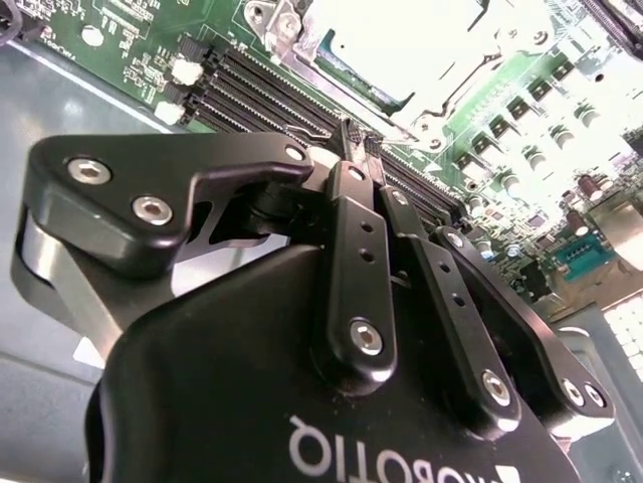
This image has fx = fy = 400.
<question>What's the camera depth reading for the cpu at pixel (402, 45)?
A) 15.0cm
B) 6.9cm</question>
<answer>A) 15.0cm</answer>
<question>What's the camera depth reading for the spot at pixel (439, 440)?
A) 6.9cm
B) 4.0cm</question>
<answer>A) 6.9cm</answer>
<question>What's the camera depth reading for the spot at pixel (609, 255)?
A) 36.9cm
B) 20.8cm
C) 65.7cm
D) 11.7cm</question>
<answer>B) 20.8cm</answer>
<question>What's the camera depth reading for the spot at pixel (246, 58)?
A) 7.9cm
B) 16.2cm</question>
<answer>B) 16.2cm</answer>
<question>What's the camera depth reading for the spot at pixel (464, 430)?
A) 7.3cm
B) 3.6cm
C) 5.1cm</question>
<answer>A) 7.3cm</answer>
